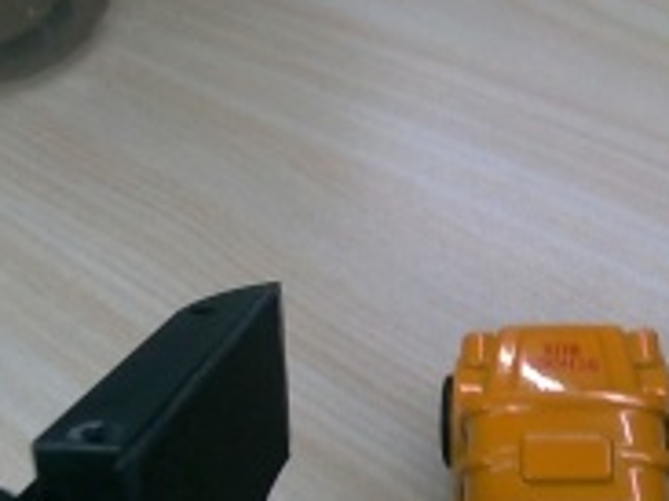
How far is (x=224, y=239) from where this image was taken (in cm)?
17.6

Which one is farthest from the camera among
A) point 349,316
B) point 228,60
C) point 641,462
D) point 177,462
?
point 228,60

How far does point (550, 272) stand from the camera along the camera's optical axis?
0.156m

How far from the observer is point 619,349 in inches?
4.63

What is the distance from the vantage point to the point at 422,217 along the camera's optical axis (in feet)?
0.554

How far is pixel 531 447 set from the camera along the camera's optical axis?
0.364 ft

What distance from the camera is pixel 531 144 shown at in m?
0.173

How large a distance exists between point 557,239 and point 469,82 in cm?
4.8

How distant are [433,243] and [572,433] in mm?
61

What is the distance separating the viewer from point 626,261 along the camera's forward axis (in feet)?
0.504

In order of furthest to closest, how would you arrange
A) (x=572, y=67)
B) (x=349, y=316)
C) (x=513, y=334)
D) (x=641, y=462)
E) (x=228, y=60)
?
(x=228, y=60) > (x=572, y=67) > (x=349, y=316) > (x=513, y=334) > (x=641, y=462)

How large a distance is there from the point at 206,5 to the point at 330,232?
0.260ft

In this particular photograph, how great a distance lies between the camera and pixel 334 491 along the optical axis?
143mm

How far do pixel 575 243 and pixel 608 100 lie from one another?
0.129ft

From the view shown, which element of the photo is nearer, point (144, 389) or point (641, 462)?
point (144, 389)

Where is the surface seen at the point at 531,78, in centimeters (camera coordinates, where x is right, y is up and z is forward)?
(4.6, 4.1, 18.3)

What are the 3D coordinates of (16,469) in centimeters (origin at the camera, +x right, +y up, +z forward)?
(-5.7, -4.0, 15.9)

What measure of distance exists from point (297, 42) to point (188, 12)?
3.2 centimetres

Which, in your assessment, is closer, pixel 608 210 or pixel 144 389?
pixel 144 389

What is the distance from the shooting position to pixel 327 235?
0.171m

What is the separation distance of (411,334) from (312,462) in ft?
0.099

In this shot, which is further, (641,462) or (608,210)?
(608,210)

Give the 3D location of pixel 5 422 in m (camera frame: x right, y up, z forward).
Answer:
(-0.061, -0.033, 0.164)
